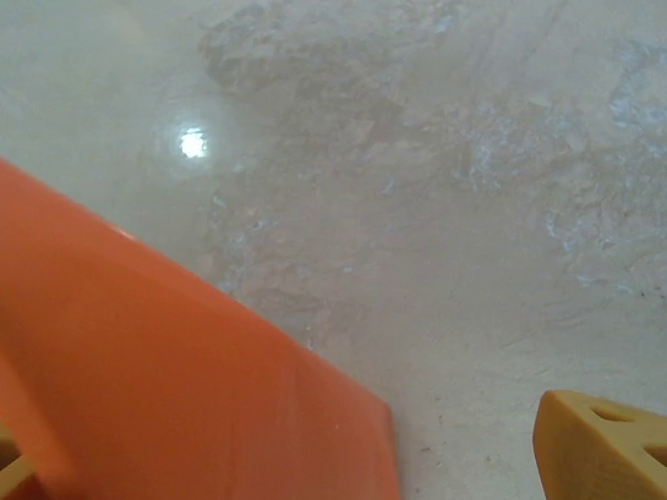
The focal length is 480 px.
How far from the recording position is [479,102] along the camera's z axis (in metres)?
0.273

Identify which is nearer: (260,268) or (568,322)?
(568,322)

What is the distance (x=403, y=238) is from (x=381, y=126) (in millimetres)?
74

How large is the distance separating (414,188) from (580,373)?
121 mm

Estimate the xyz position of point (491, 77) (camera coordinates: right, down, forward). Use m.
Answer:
(0.092, -0.100, 0.276)

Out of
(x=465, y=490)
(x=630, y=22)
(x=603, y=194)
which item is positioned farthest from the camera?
(x=630, y=22)

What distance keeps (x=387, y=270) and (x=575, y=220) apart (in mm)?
96

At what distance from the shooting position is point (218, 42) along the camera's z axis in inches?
13.79

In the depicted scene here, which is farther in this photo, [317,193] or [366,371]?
[317,193]

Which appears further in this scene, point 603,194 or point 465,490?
point 603,194

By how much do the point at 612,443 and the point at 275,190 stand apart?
241 mm

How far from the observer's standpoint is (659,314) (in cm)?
21.1

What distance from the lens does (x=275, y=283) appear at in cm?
26.7

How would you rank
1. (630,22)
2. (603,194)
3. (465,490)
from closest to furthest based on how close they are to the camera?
(465,490) < (603,194) < (630,22)

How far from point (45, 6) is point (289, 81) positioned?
0.281m

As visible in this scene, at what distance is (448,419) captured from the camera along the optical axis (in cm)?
21.9

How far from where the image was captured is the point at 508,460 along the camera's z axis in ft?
0.680

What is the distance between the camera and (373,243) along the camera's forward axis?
26.0 centimetres

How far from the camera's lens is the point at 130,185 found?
323 mm

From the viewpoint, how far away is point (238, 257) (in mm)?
280

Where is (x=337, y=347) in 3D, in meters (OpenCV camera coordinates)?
(0.002, 0.049, 0.245)

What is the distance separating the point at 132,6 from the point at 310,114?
0.213m

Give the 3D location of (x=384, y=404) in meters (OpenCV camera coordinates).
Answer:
(0.024, 0.072, 0.226)
